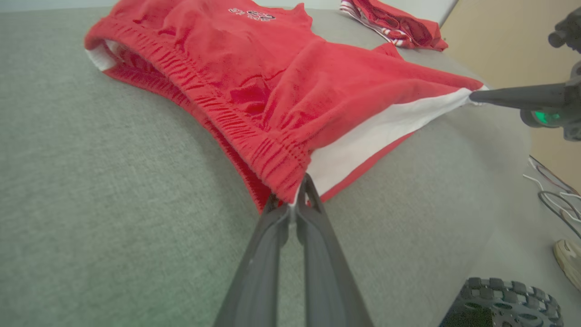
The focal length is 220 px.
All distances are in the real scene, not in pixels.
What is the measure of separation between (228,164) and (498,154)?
0.327 metres

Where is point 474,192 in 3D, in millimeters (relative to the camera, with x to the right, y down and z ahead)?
(182, 20, 209)

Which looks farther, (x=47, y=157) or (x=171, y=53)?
(x=171, y=53)

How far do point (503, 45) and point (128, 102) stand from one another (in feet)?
4.648

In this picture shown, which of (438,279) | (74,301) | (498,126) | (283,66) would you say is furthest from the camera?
(498,126)

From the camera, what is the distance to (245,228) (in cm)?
12.9

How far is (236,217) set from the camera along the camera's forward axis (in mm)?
130

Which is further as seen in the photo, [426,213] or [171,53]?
[426,213]

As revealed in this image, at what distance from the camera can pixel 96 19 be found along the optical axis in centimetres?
21.4

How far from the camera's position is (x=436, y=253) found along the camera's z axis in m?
0.159

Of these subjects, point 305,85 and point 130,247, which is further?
point 305,85

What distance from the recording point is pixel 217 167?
0.144 meters

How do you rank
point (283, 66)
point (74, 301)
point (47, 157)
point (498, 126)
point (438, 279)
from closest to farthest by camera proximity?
point (74, 301) < point (47, 157) < point (438, 279) < point (283, 66) < point (498, 126)

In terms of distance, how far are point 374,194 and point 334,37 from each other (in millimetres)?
266

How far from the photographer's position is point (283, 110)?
0.514 ft

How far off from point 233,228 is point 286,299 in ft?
0.158

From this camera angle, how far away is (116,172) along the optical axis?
0.124 meters

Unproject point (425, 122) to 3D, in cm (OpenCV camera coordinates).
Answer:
(15.2, -5.5, 24.3)

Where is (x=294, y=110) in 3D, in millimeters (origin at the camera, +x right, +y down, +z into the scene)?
(3, -44, 155)

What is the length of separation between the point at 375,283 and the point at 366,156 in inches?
3.91

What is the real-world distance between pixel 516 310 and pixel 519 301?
0.019m

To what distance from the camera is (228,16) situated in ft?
0.795

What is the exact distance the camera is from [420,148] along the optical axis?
8.65 inches
